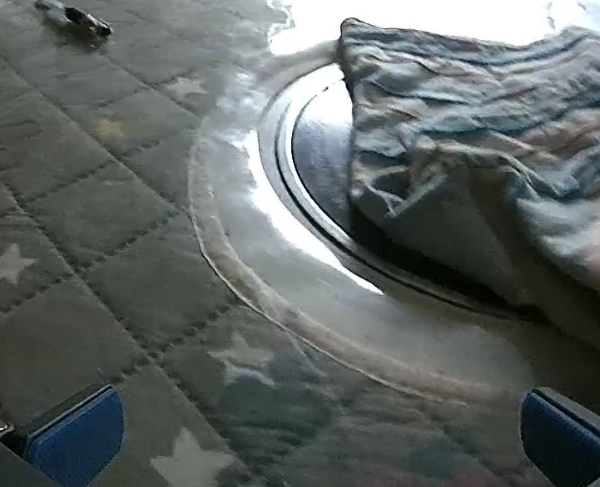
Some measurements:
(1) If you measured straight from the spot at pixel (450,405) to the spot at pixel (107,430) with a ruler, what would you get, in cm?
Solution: 10.8 cm
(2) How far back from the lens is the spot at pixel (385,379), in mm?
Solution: 192 mm
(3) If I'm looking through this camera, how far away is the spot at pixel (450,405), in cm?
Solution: 18.5 cm
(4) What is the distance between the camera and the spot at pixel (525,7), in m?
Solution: 0.500 m
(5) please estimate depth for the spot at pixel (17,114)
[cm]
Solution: 32.3 cm
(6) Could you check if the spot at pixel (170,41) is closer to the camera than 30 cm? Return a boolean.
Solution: false
